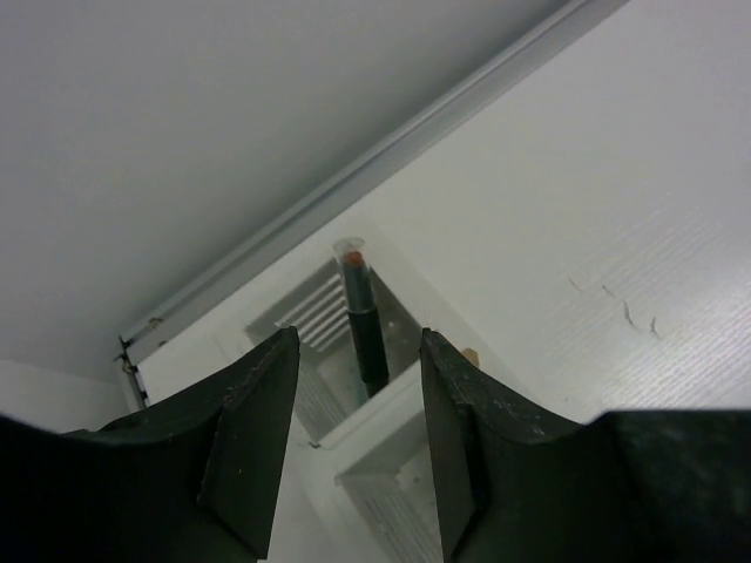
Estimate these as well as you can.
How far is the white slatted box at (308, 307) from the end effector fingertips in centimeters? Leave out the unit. 12.0
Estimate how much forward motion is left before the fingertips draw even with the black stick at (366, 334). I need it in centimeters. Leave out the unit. 5.6
